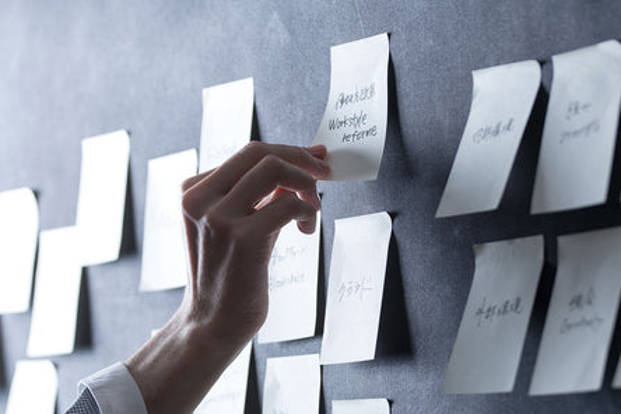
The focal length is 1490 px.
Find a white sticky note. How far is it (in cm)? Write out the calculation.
Location: (495, 316)
Endpoints: (472, 392), (520, 238)
Size in pixels = √((520 − 472)² + (392 − 238)²) = 161 px
Actual size ≈ 12.0 cm
Depth = focal length × actual size / size in pixels = 1490 × 12.0 / 161 = 111.1 cm
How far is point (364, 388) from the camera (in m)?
1.22
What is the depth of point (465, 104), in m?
1.15
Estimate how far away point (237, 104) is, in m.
1.35
